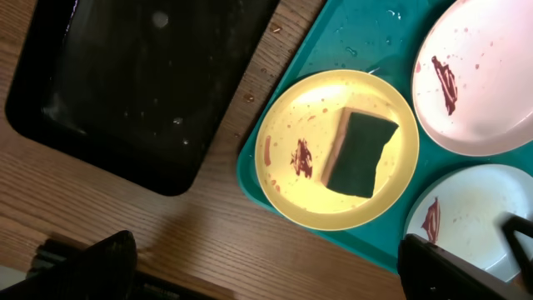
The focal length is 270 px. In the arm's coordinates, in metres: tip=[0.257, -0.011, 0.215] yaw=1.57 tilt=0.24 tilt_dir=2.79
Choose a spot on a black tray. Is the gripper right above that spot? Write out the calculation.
Black tray: at (132, 67)
Spot straight below the gripper: (250, 137)
Offset right in the picture ≈ -0.125 m
Offset up in the picture ≈ 0.075 m
Picture right, in the arm's axes = (cos(yaw), sin(yaw)) = (cos(1.57), sin(1.57)) = (0.001, 1.000)
Picture up, in the arm's axes = (-sin(yaw), cos(yaw)) = (-1.000, 0.001)
Move = offset right * picture right + offset up * picture up = -0.125 * (0.001, 1.000) + 0.075 * (-1.000, 0.001) = (-0.075, -0.125) m
Goal = tip + move = (0.257, -0.011) + (-0.075, -0.125) = (0.182, -0.136) m
Distance to move = sqrt((-0.075)^2 + (-0.125)^2) = 0.146 m
Lined up (within 0.02 m)? 0.146 >= 0.02, so no
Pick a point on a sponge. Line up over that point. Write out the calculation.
Sponge: at (365, 132)
Spot straight below the gripper: (250, 137)
Offset right in the picture ≈ 0.121 m
Offset up in the picture ≈ 0.009 m
Picture right, in the arm's axes = (cos(yaw), sin(yaw)) = (cos(1.57), sin(1.57)) = (0.001, 1.000)
Picture up, in the arm's axes = (-sin(yaw), cos(yaw)) = (-1.000, 0.001)
Move = offset right * picture right + offset up * picture up = 0.121 * (0.001, 1.000) + 0.009 * (-1.000, 0.001) = (-0.009, 0.121) m
Goal = tip + move = (0.257, -0.011) + (-0.009, 0.121) = (0.248, 0.110) m
Distance to move = sqrt((-0.009)^2 + 0.121^2) = 0.121 m
Lined up before the move (within 0.02 m)? 0.121 >= 0.02, so no
